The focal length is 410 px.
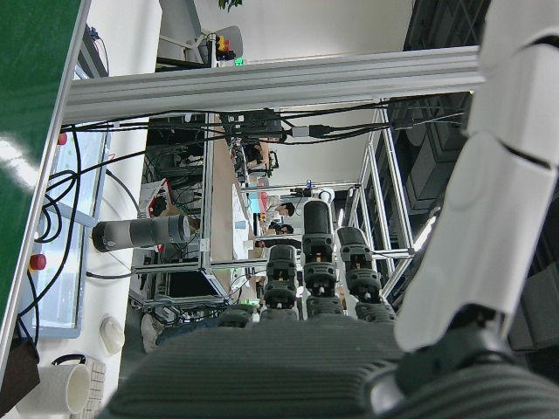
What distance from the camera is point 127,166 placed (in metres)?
1.26

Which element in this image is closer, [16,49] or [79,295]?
[16,49]

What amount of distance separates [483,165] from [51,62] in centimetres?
43.1

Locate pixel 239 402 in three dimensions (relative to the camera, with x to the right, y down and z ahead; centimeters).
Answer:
(-0.9, 4.1, 8.7)

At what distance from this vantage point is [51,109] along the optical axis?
15.38 inches

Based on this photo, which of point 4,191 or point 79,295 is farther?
point 79,295

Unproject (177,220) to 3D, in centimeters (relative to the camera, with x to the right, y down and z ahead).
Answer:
(-26.1, 2.0, 102.8)

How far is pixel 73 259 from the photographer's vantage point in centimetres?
88.3

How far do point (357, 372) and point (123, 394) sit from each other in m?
0.05

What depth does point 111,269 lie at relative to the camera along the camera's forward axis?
1101mm

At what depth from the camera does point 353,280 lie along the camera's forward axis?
0.747 feet

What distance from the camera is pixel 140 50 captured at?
146.6 cm

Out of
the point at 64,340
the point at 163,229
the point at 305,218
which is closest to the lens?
the point at 305,218

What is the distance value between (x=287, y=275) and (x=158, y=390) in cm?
14.5

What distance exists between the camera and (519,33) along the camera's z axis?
0.09 m

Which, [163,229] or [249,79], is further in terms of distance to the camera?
[163,229]

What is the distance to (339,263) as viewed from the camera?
25.1 cm

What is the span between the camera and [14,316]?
0.32m

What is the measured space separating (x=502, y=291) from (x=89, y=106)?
24.42 inches

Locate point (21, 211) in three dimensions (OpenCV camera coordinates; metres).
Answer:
(-0.215, -0.001, 0.335)

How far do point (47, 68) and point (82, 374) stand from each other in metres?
0.61

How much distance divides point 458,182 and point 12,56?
38.2 centimetres

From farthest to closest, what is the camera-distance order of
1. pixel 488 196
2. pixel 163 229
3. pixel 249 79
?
1. pixel 163 229
2. pixel 249 79
3. pixel 488 196
